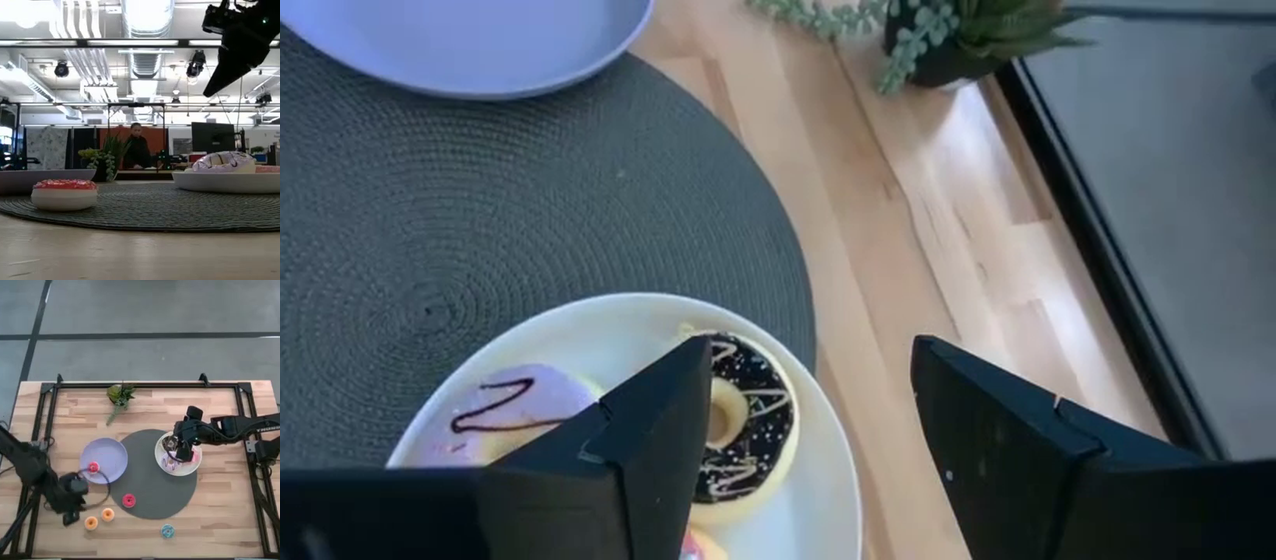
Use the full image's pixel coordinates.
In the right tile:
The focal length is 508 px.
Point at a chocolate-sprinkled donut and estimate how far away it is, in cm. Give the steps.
Position in the image: (738, 418)
Opposite edges: (742, 514), (751, 343)
Apparent span = sqrt((751 - 742)**2 + (514 - 343)**2) = 171 px
Real span ~ 7.2 cm
Depth = focal length * real span / apparent span = 508 * 7.2 / 171 = 21.4 cm
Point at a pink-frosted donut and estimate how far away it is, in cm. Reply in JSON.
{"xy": [514, 407], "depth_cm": 19.5}
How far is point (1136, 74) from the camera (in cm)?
164.7
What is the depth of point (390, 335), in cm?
22.3
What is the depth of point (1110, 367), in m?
0.337
